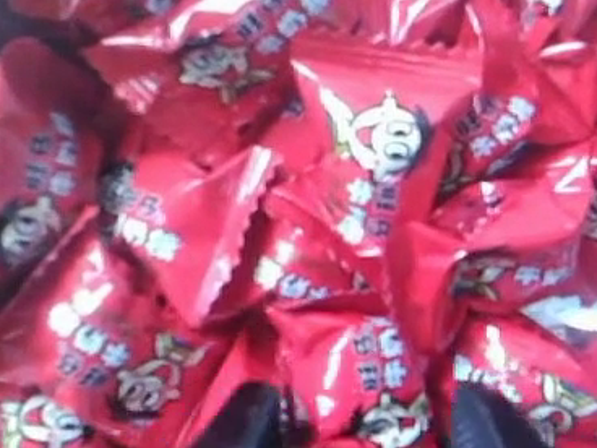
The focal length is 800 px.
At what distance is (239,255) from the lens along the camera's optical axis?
5.03 inches

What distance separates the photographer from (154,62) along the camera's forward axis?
0.126 metres

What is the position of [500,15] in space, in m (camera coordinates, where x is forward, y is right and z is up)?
(0.130, 0.033, 0.034)

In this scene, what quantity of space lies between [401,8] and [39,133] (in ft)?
0.196

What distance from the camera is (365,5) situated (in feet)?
0.421

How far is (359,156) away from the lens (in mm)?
120

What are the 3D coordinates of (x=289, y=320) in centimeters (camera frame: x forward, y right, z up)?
(12.6, -0.1, -1.5)

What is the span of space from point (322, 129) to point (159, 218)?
0.030 meters

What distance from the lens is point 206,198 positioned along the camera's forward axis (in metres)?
0.129

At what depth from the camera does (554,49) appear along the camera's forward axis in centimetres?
12.0

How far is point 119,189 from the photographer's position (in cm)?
13.6

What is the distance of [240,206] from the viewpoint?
0.128 meters

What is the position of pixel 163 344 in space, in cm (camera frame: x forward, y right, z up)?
(13.2, -2.2, -2.0)

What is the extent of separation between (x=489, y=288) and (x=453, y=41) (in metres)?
0.041

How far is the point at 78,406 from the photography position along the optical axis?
13.1cm

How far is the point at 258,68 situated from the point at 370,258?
3.5cm

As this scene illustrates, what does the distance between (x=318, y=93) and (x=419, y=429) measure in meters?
0.053
